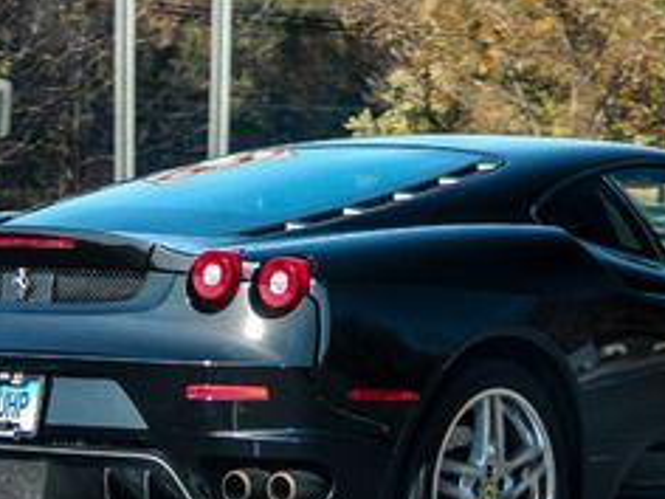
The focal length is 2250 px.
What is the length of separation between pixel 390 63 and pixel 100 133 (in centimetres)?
1719

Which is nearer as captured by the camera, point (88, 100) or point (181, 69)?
point (88, 100)

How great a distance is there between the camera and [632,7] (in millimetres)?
40819

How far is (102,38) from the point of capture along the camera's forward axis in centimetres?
4430

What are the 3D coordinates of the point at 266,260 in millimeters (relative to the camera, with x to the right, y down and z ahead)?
(-163, 28, 5567)

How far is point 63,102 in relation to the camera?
43.4 meters

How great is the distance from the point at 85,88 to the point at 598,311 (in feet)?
124

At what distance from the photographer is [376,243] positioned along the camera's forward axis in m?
5.75

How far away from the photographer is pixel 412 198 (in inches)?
240

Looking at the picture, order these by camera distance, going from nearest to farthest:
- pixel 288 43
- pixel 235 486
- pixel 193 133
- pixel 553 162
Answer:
1. pixel 235 486
2. pixel 553 162
3. pixel 193 133
4. pixel 288 43

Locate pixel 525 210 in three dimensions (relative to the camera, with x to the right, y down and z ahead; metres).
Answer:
(0.54, -0.11, 6.26)

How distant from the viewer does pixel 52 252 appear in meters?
5.84

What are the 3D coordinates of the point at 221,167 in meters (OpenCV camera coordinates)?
(-0.33, -0.24, 6.73)

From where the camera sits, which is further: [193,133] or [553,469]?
[193,133]

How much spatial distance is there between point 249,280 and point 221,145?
4687 mm

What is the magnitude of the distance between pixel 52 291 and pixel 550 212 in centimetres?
145

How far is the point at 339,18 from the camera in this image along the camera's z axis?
202 ft

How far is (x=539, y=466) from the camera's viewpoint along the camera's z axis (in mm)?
5943

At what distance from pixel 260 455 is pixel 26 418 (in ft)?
2.13

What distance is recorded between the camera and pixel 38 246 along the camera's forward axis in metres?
5.87

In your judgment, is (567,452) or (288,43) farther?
(288,43)

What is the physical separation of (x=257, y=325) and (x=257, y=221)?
51cm

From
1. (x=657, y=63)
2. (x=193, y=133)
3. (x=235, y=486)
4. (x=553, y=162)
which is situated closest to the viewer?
(x=235, y=486)
